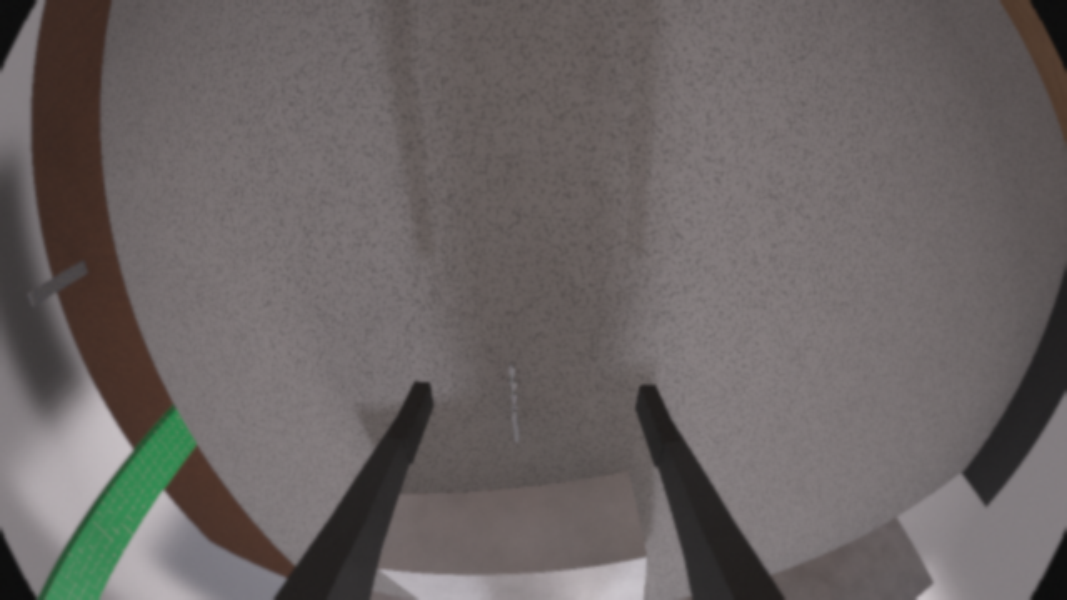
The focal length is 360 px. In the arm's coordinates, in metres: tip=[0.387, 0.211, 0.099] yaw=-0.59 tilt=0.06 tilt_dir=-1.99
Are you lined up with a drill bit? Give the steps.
Drill bit: pixel (514, 404)
Spot straight below the gripper: (534, 347)
Gap right in the picture ≈ -0.009 m
Gap up in the picture ≈ -0.030 m
Picture right, in the arm's axes = (cos(yaw), sin(yaw)) = (cos(-0.59), sin(-0.59)) = (0.831, -0.556)
Picture up, in the arm's axes = (-sin(yaw), cos(yaw)) = (0.556, 0.831)
Move = gap right · picture right + gap up · picture up = -0.009 · (0.831, -0.556) + (-0.030) · (0.556, 0.831) = (-0.024, -0.020) m
Goal = tip + move = (0.387, 0.211) + (-0.024, -0.020) = (0.363, 0.191) m
Length of the move = √((-0.024)² + (-0.020)²) = 0.031 m
Lined up (within 0.02 m)? 0.031 ≥ 0.02, so no
